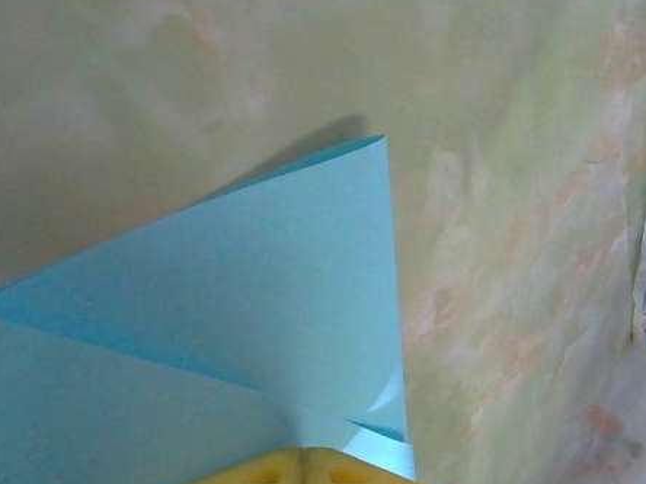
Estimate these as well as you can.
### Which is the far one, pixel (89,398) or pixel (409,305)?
Pixel (409,305) is further.

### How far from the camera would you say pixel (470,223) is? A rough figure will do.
Depth: 12 cm.

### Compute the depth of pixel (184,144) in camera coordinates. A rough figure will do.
The depth is 7 cm.

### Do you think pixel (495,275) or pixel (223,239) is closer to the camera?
That's pixel (223,239).

